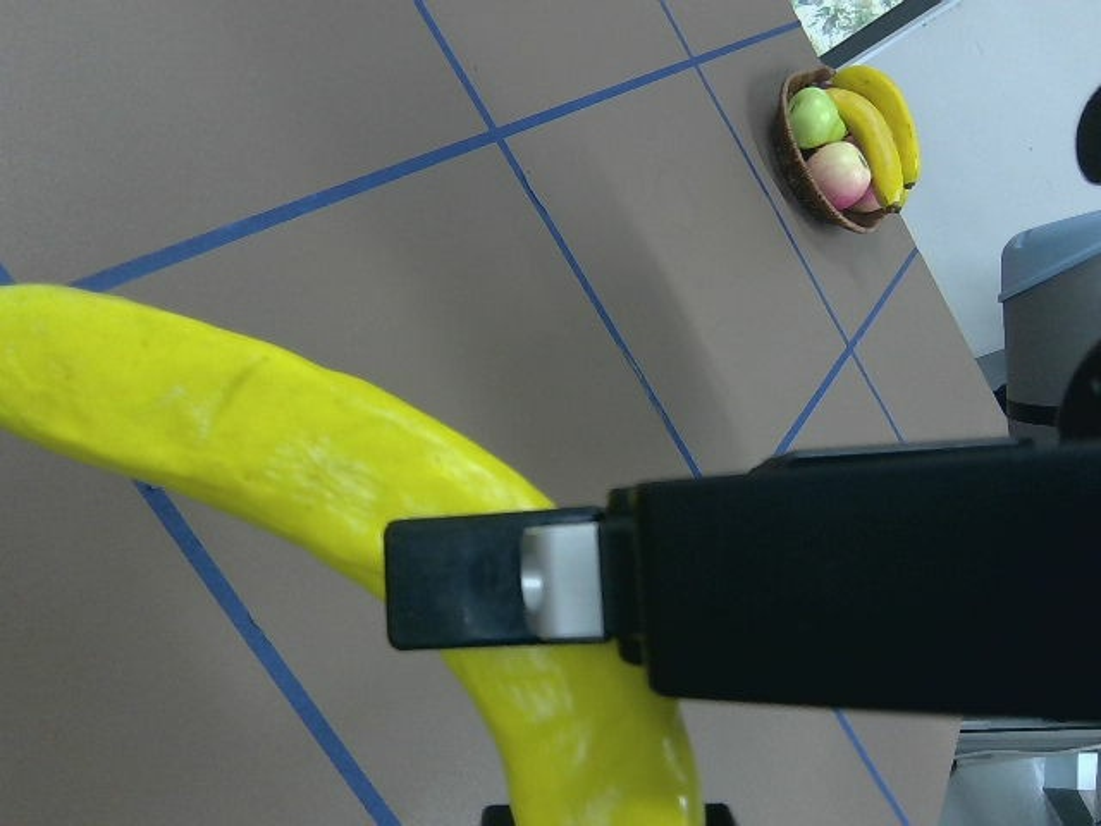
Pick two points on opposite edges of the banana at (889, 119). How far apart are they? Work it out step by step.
Actual size ≈ 16.0 cm
Edge pixels: (851, 66), (919, 161)
Size in pixels = √((919 − 851)² + (161 − 66)²) = 117 px
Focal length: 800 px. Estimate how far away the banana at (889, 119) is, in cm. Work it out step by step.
Depth = focal length × actual size / size in pixels = 800 × 16.0 / 117 = 109.4 cm
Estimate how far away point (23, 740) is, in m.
0.339
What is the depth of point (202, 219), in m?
0.463
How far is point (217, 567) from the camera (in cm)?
41.4
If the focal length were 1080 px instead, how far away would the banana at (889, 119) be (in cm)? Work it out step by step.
Depth = focal length × actual size / size in pixels = 1080 × 16.0 / 117 = 147.7 cm
